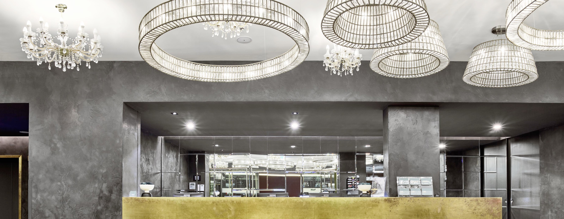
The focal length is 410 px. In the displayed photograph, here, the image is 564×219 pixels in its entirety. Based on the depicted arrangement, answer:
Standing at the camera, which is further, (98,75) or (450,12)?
(98,75)

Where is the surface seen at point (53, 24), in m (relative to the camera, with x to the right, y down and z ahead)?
(-2.76, -1.03, 4.96)

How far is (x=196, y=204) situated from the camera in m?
5.77

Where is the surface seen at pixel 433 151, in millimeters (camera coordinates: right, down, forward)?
(2430, 671, 6598)

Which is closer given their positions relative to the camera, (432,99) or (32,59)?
(32,59)

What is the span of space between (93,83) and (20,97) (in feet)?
3.66

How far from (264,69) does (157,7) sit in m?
1.96

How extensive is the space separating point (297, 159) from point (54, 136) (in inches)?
301

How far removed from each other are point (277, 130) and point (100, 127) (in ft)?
17.1

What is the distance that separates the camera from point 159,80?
6484mm

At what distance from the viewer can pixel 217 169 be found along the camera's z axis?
12680 mm

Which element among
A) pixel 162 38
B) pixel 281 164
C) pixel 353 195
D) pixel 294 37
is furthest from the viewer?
pixel 281 164

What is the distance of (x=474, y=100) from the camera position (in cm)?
648

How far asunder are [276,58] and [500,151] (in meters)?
11.2

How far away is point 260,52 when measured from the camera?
614 cm

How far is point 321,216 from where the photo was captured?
5652mm

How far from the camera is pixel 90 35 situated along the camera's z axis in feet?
17.7

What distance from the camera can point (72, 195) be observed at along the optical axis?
6.19 meters

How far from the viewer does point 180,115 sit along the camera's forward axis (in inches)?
318

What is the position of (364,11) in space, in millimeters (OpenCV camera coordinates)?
(673, -803, 3377)

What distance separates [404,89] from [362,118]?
188cm

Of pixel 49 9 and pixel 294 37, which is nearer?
pixel 294 37

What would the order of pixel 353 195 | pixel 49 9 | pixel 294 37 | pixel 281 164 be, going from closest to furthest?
pixel 294 37 → pixel 49 9 → pixel 353 195 → pixel 281 164
